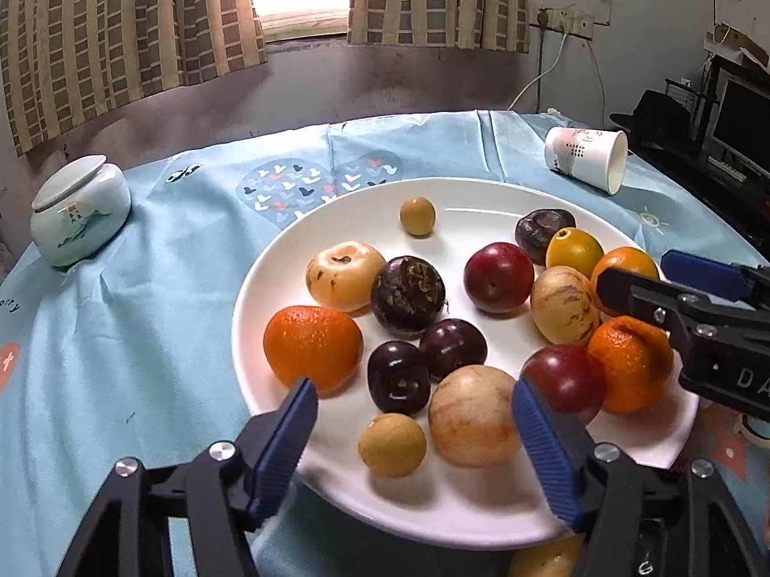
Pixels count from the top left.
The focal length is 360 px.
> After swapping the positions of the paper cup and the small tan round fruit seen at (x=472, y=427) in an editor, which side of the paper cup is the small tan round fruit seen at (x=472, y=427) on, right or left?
right
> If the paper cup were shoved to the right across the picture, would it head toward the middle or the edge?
the edge
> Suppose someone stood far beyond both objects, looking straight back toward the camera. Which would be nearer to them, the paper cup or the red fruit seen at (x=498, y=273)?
the paper cup
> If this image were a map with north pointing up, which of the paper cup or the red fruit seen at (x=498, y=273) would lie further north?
the paper cup
